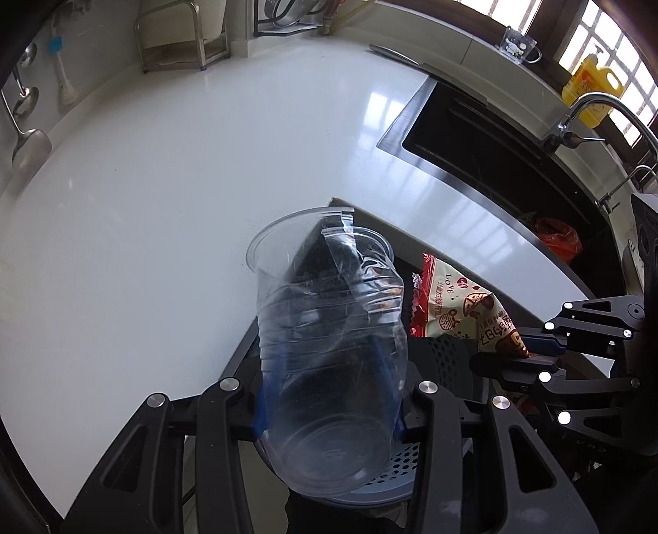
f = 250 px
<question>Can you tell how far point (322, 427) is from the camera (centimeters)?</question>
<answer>7.3cm</answer>
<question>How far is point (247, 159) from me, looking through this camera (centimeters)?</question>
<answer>21.7cm</answer>
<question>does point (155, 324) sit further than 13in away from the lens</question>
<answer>No</answer>
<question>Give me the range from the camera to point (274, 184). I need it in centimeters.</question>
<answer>20.7cm</answer>
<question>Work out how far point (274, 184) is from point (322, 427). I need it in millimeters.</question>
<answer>193mm</answer>
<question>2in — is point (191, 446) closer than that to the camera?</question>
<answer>No</answer>
